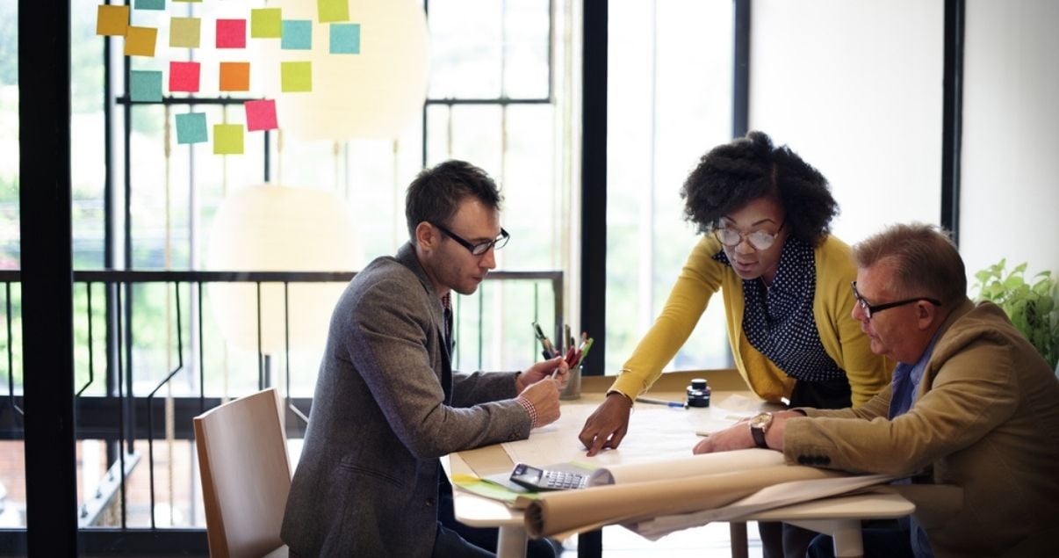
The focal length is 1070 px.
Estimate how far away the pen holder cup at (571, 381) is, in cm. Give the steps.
Opposite edges: (571, 369), (570, 400)
Actual span across the view ≈ 7.4 cm
Apparent span = sqrt((571 - 570)^2 + (400 - 369)^2) = 31 px
Depth = focal length * actual span / apparent span = 1070 * 7.4 / 31 = 255.4 cm
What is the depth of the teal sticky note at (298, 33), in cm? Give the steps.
Opposite edges: (281, 35), (312, 35)
Actual span across the view ≈ 8.6 cm
Apparent span = 312 - 281 = 31 px
Depth = focal length * actual span / apparent span = 1070 * 8.6 / 31 = 296.8 cm
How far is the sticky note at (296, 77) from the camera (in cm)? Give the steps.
Opposite edges: (280, 77), (312, 77)
Actual span across the view ≈ 8.8 cm
Apparent span = 312 - 280 = 32 px
Depth = focal length * actual span / apparent span = 1070 * 8.8 / 32 = 294.2 cm
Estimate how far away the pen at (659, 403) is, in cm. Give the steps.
Opposite edges: (635, 399), (688, 406)
Actual span across the view ≈ 12.1 cm
Apparent span = sqrt((688 - 635)^2 + (406 - 399)^2) = 53 px
Depth = focal length * actual span / apparent span = 1070 * 12.1 / 53 = 244.3 cm
